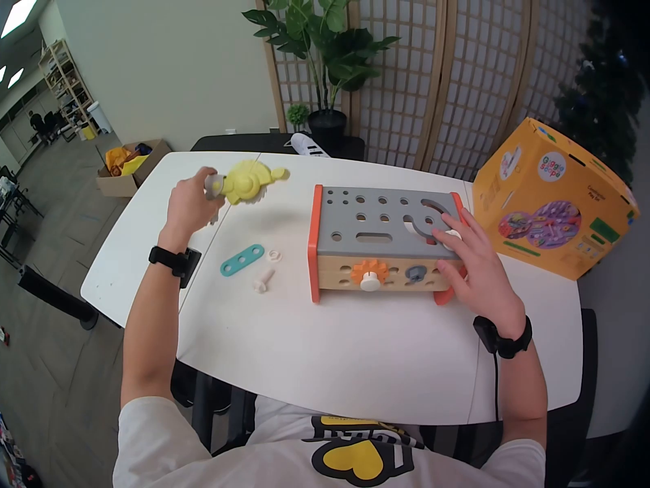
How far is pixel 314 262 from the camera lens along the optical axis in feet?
1.13

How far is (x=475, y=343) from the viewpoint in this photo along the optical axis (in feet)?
1.27

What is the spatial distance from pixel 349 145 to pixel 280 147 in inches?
14.78

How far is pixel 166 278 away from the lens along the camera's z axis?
306mm

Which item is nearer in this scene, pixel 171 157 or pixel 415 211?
pixel 415 211

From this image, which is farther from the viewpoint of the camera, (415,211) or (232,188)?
(232,188)

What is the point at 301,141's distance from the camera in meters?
0.96

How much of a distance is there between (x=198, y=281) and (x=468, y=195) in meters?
0.70

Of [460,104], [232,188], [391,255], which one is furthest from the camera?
[460,104]

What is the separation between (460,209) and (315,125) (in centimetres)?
95.1

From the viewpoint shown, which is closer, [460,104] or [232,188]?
[232,188]

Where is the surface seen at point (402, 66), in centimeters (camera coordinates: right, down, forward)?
(37.1, -78.0, 86.8)

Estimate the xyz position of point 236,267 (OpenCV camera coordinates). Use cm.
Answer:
(-18.4, 4.9, 49.6)

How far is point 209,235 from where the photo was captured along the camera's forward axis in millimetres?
537

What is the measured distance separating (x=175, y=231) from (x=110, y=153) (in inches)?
84.24

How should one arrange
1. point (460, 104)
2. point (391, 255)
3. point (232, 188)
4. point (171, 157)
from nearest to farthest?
point (391, 255)
point (232, 188)
point (171, 157)
point (460, 104)

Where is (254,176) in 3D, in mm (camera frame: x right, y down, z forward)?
(-119, -117, 406)

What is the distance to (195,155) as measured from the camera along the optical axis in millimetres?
743

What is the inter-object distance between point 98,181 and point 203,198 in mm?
1892

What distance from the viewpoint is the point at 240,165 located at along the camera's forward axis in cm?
41.0

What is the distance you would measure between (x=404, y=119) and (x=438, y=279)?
1033mm

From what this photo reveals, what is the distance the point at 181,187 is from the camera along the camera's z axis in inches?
13.65

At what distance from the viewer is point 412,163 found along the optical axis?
129.5 cm
